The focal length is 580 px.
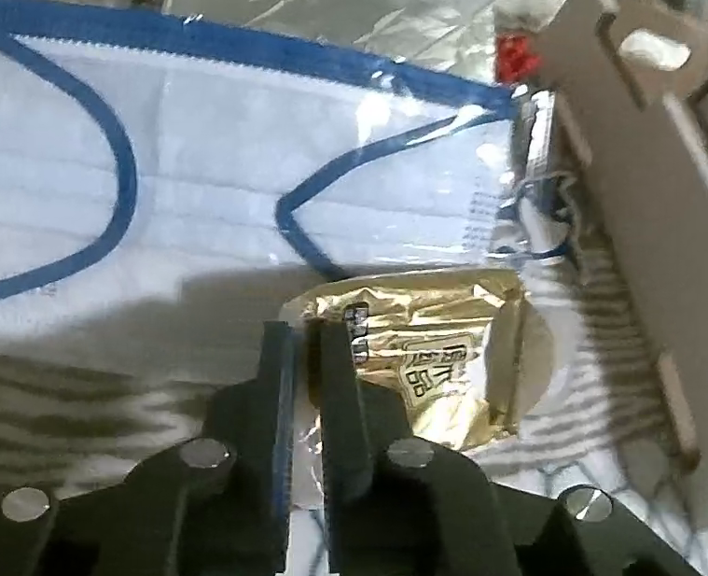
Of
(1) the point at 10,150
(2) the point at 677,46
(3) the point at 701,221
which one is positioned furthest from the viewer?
(2) the point at 677,46

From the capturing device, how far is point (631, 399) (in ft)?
0.697

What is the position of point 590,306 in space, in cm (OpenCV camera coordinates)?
(9.7, 1.0, 22.5)

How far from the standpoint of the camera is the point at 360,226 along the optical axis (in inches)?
6.19

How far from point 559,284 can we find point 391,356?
4.47 inches

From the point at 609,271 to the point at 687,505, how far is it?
0.110m

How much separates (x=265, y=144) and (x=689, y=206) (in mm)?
166

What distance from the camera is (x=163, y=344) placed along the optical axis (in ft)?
0.495

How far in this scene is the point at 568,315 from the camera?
21.8cm

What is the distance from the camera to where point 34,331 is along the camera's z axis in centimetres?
13.9

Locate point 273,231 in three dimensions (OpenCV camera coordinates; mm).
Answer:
(-21, -15, 151)

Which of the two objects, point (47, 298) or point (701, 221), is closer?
point (47, 298)

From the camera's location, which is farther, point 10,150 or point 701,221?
point 701,221

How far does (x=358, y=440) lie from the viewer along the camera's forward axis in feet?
0.296

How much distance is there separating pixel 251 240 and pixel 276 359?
49mm

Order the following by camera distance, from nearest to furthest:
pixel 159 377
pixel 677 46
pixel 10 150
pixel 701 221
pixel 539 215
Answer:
1. pixel 10 150
2. pixel 159 377
3. pixel 701 221
4. pixel 539 215
5. pixel 677 46

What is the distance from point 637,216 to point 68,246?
217 mm

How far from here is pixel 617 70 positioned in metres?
0.224

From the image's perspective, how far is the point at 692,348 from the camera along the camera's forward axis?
0.666 ft

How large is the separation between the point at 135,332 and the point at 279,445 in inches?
3.00

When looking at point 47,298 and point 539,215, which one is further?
point 539,215

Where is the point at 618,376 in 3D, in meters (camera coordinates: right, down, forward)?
(0.107, 0.039, 0.214)

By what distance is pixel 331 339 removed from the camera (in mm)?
122
